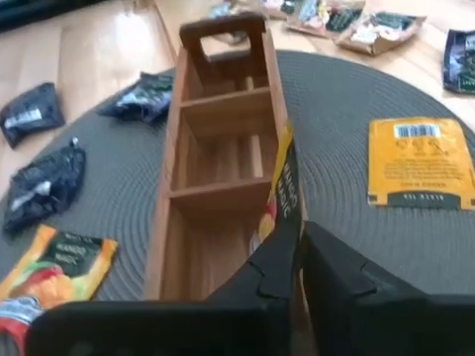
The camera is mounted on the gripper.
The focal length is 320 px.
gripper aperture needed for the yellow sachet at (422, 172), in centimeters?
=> about 6.5 centimeters
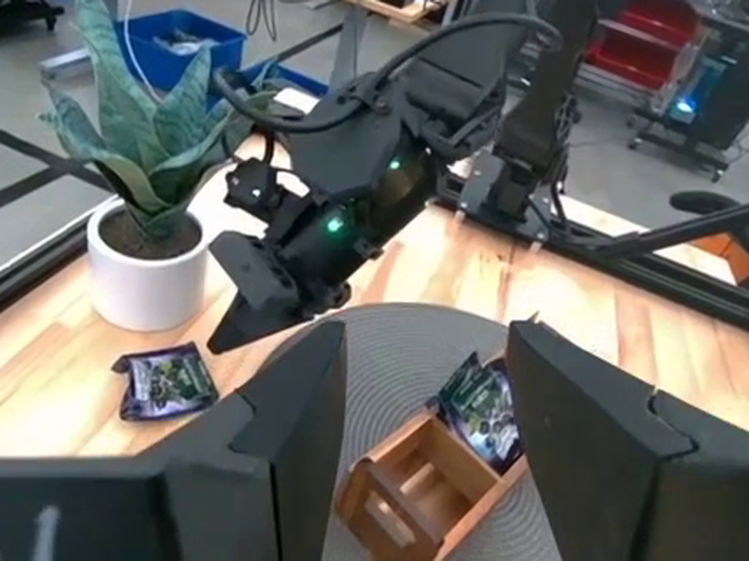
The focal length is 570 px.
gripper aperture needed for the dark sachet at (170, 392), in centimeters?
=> about 6.4 centimeters
